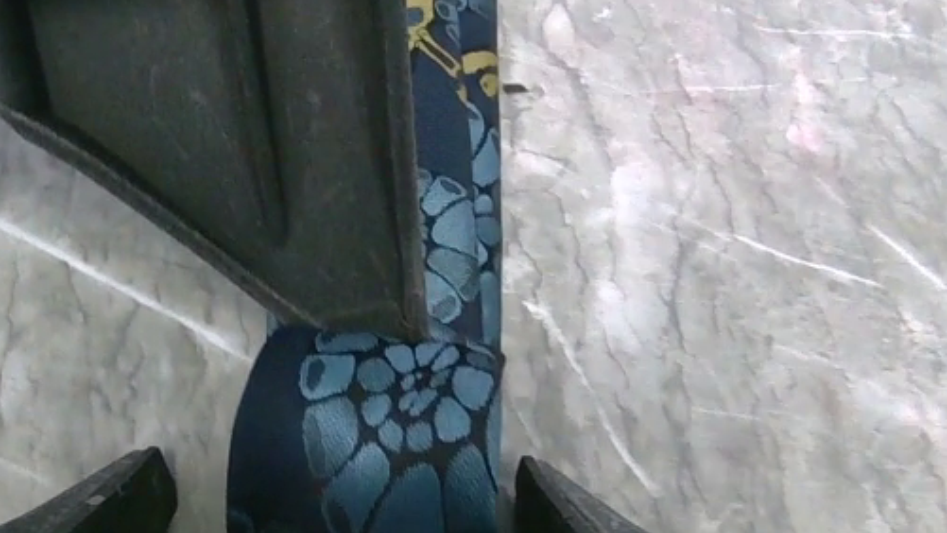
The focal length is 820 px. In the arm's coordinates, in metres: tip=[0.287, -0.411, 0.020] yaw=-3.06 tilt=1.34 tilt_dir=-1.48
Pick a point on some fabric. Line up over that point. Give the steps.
Fabric: at (365, 441)
Going straight down, the gripper lands at: (340, 485)
Error right in the picture ≈ 0.004 m
Error up in the picture ≈ -0.006 m (as if seen from straight overhead; perspective puts the point's pixel above the landing spot)
Picture right, in the arm's axes = (cos(yaw), sin(yaw)) = (cos(-3.06), sin(-3.06)) = (-0.997, -0.082)
Picture up, in the arm's axes = (-sin(yaw), cos(yaw)) = (0.082, -0.997)
Move = error right × picture right + error up × picture up = 0.004 × (-0.997, -0.082) + (-0.006) × (0.082, -0.997) = (-0.004, 0.006) m
New position = tip + move = (0.287, -0.411) + (-0.004, 0.006) = (0.283, -0.405) m
Length of the move = √((-0.004)² + 0.006²) = 0.007 m
Lined up already (within 0.02 m)? 0.007 < 0.02, so yes
